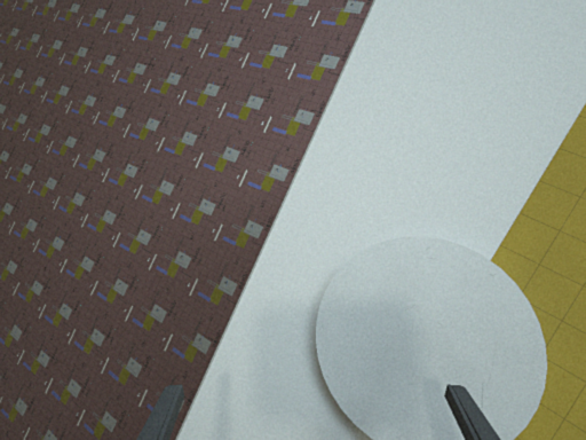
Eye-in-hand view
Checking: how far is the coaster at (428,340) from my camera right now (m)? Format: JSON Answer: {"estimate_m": 0.130}
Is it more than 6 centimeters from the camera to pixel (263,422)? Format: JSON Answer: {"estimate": true}
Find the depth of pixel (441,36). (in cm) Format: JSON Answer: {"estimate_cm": 15.5}
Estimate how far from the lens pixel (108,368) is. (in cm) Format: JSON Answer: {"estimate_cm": 128.8}
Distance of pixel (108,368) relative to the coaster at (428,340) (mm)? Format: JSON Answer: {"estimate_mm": 1499}
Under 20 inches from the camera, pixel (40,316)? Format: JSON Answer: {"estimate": false}
